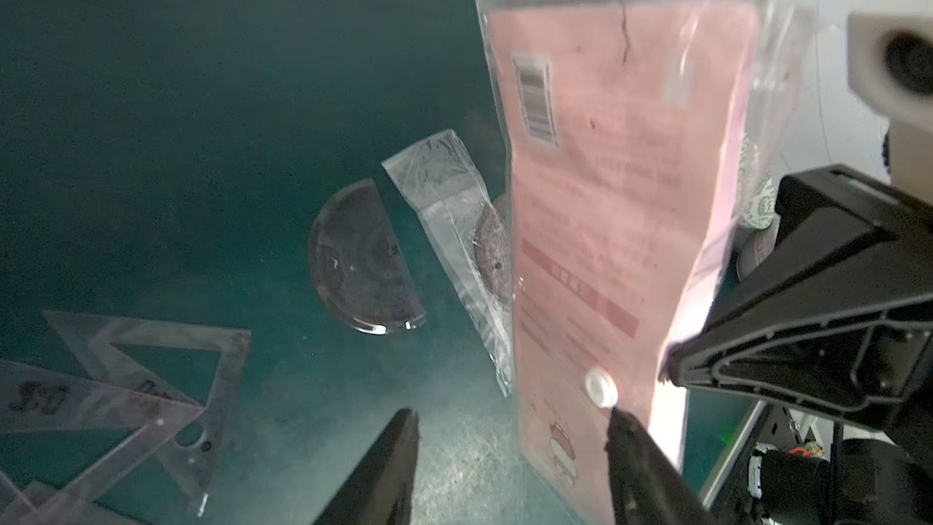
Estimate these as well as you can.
horizontal and vertical gripper correction for the pink card at [623, 85]: Right by 26 mm, up by 72 mm
fingertips to the half-round protractor at [356, 264]: 184 mm
